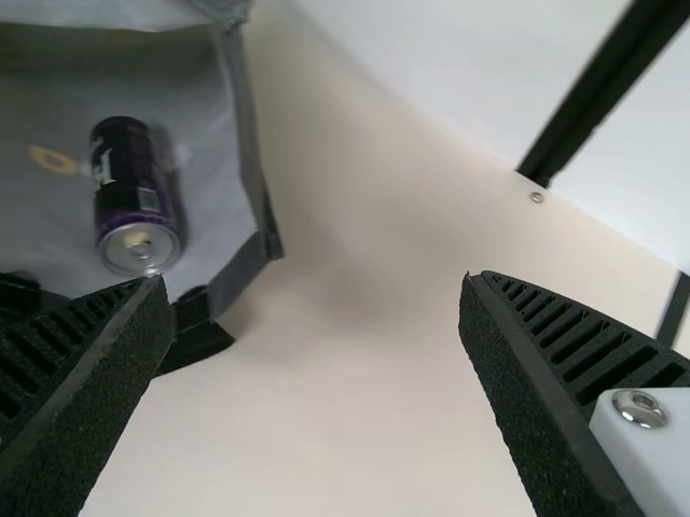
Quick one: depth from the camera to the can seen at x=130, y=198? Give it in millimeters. 314 mm
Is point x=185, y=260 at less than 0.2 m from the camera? no
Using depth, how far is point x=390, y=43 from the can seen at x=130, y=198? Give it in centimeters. 32.3 cm
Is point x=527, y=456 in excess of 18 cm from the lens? no
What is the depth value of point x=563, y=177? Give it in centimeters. 44.5 cm
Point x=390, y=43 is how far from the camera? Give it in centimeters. 46.5 cm
